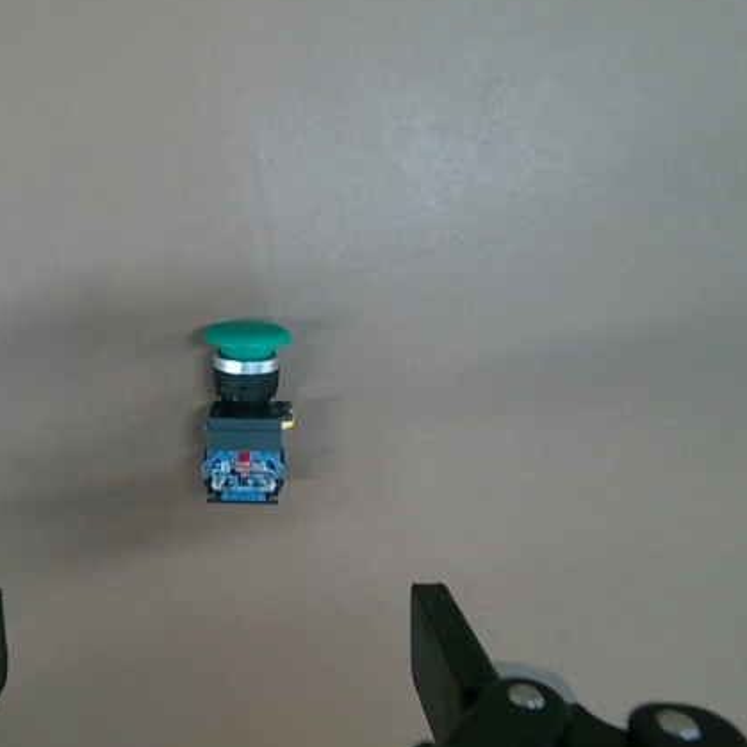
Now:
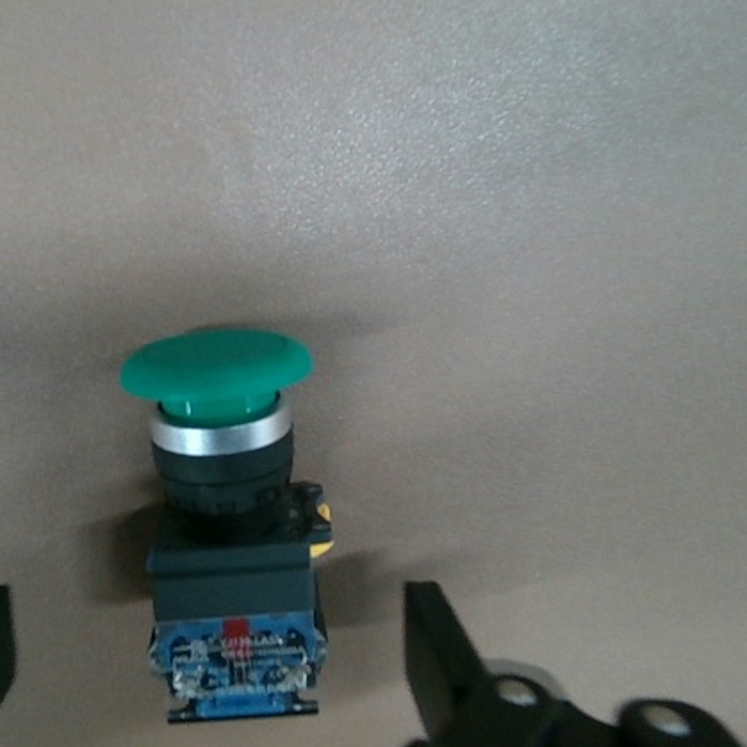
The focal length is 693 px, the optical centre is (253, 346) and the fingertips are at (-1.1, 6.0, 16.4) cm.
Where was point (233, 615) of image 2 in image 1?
[243, 450]
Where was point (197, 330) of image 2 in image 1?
[237, 319]
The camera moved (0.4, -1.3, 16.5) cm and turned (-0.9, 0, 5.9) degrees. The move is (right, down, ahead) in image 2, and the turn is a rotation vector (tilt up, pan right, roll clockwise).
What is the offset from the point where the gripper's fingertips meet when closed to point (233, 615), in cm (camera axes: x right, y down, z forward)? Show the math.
Same point in image 1: (243, 450)
Lens distortion: small
With the camera's turn undone = (243, 450) rotated by (0.9, 0, -5.9) degrees = (253, 439)
Disparity in y = 439 - 615 = -176 px
Pixels from centre = 439 - 346 = 93 px
Depth = (focal length * move down - pixels from centre * move ahead) / disparity = (693 * (-1.3) - 93 * 16.5) / (-176) = (-900.9 - 1534.5) / (-176) = -2435.4 / (-176) = 13.8 cm
Right of the camera = (x - centre x) * depth / focal length = (233 - 253) * 13.8 / 693 = -0.4 cm
Down from the camera = (y - centre y) * depth / focal length = (615 - 346) * 13.8 / 693 = 5.4 cm
Offset = (right, down, depth) - fingertips = (-0.4, 5.4, 13.8) - (-1.1, 6.0, 16.4) = (0.7, -0.6, -2.6) cm
Between the fingers? maybe
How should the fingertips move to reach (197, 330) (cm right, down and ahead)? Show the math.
Same point in image 1: (237, 319)
Lens distortion: small
With the camera's turn undone = (237, 319) rotated by (0.9, 0, -5.9) degrees = (234, 310)
Disparity in x = 234 - 197 = 37 px
Pixels from centre = 234 - 253 = -19 px
Depth = (focal length * move right - pixels from centre * move ahead) / disparity = (693 * 0.4 - (-19) * 16.5) / 37 = (277.2 - (-313.5)) / 37 = 590.7 / 37 = 16.0 cm
Right of the camera = (x - centre x) * depth / focal length = (197 - 253) * 16.0 / 693 = -1.3 cm
Down from the camera = (y - centre y) * depth / focal length = (330 - 346) * 16.0 / 693 = -0.4 cm
Offset = (right, down, depth) - fingertips = (-1.3, -0.4, 16.0) - (-1.1, 6.0, 16.4) = (-0.2, -6.4, -0.4) cm
Between the fingers? no
